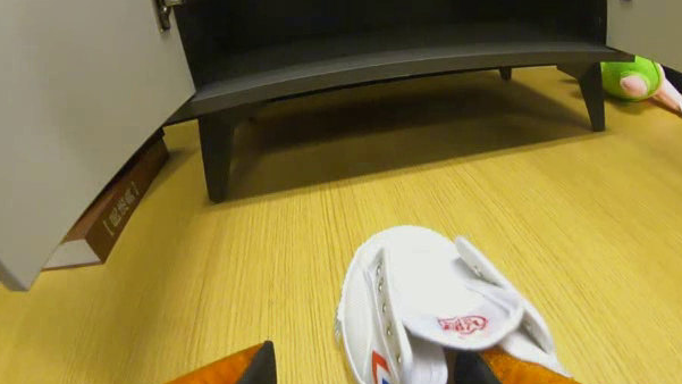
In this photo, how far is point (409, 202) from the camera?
31.4cm

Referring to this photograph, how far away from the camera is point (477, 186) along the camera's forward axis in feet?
1.036

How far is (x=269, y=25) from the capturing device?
0.482 m

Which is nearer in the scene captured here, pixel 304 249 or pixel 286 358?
pixel 286 358

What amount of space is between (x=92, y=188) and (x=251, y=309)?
14.3cm

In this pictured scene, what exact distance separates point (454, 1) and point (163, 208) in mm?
533

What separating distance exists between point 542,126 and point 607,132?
90 mm

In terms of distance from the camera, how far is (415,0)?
1.573 ft

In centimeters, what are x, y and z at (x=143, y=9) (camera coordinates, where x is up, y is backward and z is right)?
(15.3, -21.2, -15.2)

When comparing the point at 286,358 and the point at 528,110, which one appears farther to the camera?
the point at 528,110

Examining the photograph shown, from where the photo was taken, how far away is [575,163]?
319 millimetres

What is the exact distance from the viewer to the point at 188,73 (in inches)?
11.71

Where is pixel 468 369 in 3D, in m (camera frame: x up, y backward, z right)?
(-0.080, -0.121, 0.049)

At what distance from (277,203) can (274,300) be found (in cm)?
12.7

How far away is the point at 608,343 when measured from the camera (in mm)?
156

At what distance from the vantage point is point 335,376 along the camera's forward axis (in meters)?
0.188

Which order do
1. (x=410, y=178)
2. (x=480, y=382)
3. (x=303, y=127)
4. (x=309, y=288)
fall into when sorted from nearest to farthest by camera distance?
(x=480, y=382), (x=309, y=288), (x=410, y=178), (x=303, y=127)
